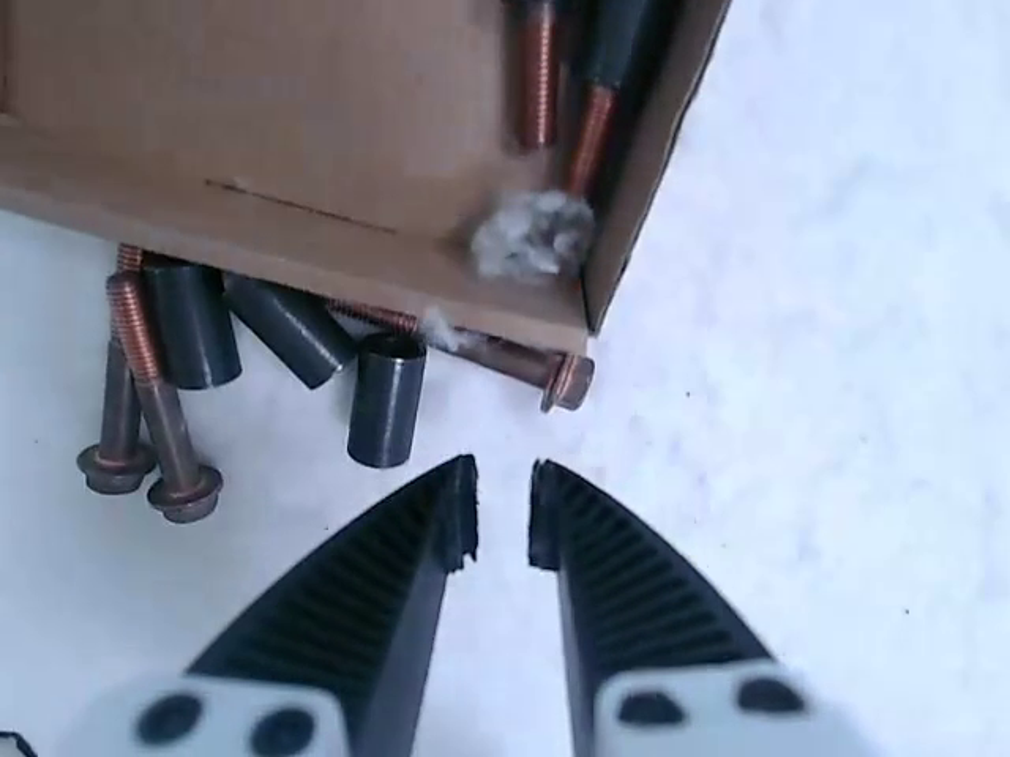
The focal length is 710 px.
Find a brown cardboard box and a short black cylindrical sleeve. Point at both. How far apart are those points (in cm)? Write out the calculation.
Brown cardboard box: pixel (317, 221), depth: about 17.1 cm
Short black cylindrical sleeve: pixel (387, 402), depth: about 18.1 cm
Offset across the image: about 4.6 cm
Depth offset = 18.1 - 17.1 = 1.0 cm
Straight-line distance = sqrt(offset across the image^2 + depth offset^2) = sqrt(4.6^2 + 1.0^2) = 4.7 cm
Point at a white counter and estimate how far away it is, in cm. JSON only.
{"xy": [821, 316], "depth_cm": 18.9}
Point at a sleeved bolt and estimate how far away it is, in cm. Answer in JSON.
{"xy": [619, 48], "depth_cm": 14.9}
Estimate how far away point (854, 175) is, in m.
0.17
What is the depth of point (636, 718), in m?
0.07
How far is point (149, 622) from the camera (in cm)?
24.0
